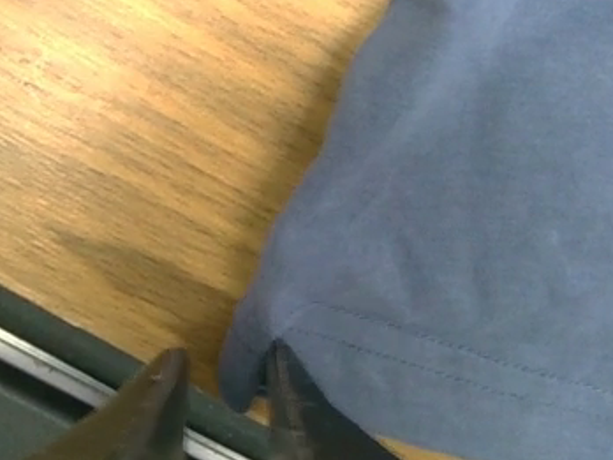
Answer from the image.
The camera sees pixel <561, 393> at a depth of 16 cm.
Measured from the camera, pixel <4, 30> is 13 cm away.
The Euclidean distance from pixel <4, 30> to pixel <161, 221> measures 5 cm.
From the viewpoint of this photo, pixel <235, 34> is 13 cm away.
The depth of pixel <598, 222> is 14 cm.
